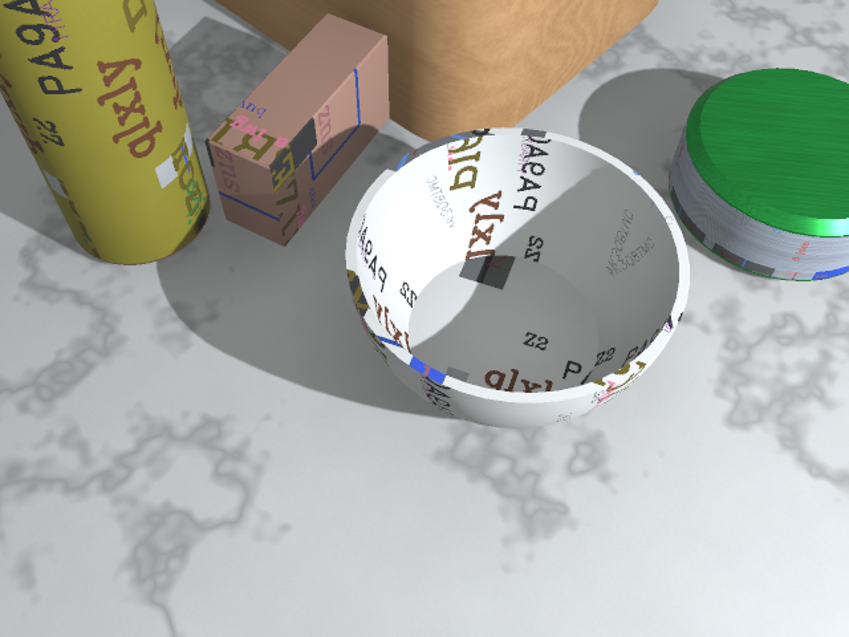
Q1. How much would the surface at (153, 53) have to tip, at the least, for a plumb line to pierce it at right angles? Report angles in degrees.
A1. 90 degrees

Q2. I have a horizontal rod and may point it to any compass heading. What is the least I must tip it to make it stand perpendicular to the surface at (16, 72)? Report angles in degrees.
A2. 0 degrees

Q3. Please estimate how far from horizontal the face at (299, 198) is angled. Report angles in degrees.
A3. 90 degrees

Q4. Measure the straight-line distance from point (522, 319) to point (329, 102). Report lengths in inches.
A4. 4.1 inches

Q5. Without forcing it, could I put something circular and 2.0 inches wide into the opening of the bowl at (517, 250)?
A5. yep

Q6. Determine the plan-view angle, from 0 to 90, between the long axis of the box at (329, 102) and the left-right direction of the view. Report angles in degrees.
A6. 61 degrees

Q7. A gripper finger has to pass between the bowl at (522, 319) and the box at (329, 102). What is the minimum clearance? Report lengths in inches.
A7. 1.5 inches

